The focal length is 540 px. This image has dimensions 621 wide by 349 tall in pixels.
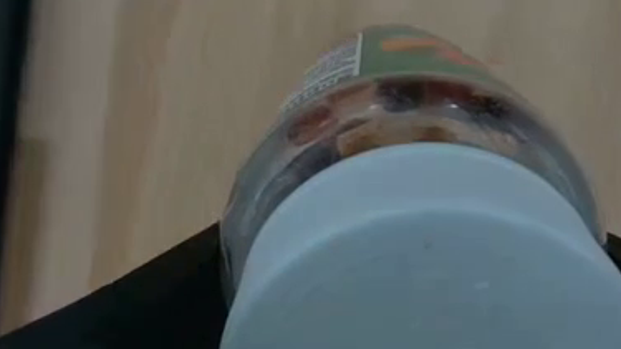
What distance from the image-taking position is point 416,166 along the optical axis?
0.206 ft

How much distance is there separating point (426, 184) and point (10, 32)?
23.5cm

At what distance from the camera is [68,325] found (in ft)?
0.218

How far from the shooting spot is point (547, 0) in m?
0.188

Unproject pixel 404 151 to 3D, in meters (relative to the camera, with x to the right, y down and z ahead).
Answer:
(0.012, -0.003, 0.066)

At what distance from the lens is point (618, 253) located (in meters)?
0.084

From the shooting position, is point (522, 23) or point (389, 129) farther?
point (522, 23)

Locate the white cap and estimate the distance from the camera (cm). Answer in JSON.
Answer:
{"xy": [431, 300], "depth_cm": 5.7}

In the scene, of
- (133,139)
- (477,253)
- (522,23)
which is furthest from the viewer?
(133,139)

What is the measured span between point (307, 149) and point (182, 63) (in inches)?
5.42

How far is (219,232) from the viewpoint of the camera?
9.8cm

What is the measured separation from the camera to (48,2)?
0.245 metres

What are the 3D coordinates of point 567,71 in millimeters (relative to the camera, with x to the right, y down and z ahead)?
(99, -39, 196)

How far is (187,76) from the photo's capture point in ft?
0.668

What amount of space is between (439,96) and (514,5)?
13.3 centimetres

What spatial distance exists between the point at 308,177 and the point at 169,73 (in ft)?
0.475

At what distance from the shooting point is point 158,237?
217 millimetres

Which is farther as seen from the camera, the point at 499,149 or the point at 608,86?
the point at 608,86
